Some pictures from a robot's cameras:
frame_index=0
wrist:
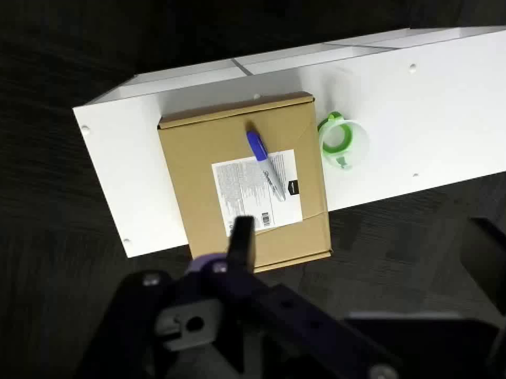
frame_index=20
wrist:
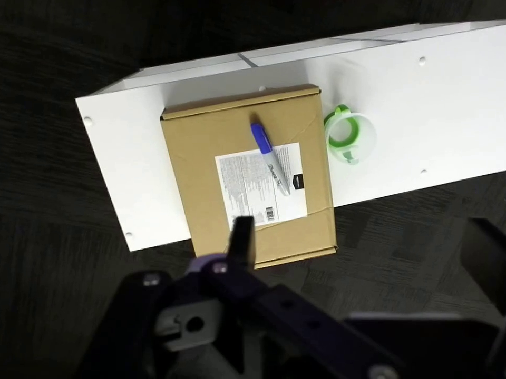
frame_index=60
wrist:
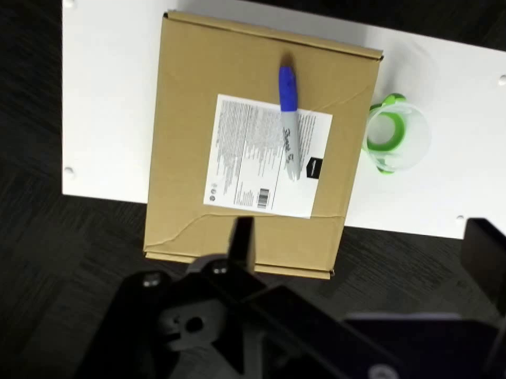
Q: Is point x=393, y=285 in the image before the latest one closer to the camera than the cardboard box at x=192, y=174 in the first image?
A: No
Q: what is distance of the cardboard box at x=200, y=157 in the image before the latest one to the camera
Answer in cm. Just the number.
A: 62.7
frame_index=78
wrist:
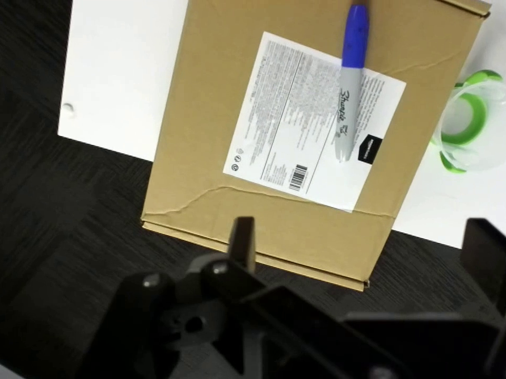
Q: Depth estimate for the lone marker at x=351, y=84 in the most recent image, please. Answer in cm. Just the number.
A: 33.6
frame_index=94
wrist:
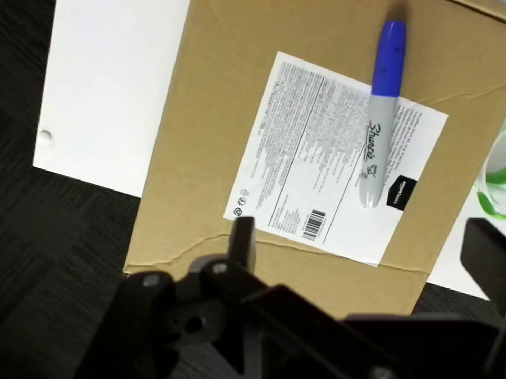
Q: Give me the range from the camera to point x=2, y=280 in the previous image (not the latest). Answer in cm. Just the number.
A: 134.5
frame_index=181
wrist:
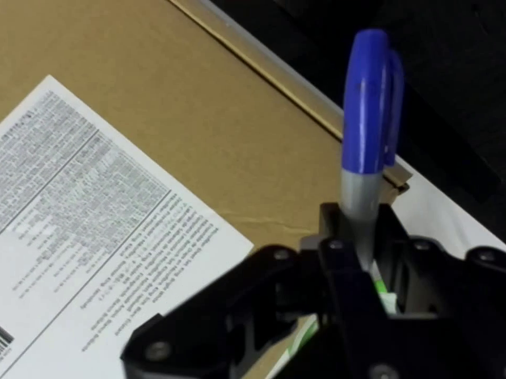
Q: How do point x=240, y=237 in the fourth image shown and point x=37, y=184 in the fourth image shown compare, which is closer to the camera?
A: point x=240, y=237 in the fourth image shown
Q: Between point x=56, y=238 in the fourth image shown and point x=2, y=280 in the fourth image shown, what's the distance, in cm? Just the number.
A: 25.7
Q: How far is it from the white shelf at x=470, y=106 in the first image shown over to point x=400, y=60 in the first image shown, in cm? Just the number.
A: 18.2
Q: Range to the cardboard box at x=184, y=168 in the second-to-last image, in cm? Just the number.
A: 31.1
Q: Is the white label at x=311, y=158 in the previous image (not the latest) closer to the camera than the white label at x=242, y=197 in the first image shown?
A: Yes
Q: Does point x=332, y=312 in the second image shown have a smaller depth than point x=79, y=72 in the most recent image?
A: No
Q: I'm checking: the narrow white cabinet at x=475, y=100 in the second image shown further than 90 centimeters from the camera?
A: No
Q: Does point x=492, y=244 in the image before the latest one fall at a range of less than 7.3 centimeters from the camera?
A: No
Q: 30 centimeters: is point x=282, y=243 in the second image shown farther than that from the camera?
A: Yes
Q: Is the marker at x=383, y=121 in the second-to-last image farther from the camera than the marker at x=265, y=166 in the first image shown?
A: No
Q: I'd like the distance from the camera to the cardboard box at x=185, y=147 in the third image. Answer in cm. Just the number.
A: 47.1
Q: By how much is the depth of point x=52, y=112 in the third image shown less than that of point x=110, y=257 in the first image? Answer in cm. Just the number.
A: 31.4
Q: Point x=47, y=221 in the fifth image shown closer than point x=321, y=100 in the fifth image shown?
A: No
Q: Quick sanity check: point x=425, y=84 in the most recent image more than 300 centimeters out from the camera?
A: No
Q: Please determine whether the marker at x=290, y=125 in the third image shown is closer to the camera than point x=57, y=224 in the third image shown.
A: Yes
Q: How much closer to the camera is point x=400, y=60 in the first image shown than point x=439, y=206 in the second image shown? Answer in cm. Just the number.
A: 79.2
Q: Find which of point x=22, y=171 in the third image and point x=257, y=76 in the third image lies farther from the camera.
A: point x=22, y=171 in the third image
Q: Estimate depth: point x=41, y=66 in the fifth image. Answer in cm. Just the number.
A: 101.7
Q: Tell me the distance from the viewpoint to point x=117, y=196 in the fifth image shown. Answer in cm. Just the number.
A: 111.3
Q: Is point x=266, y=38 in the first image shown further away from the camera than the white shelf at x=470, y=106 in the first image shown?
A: Yes
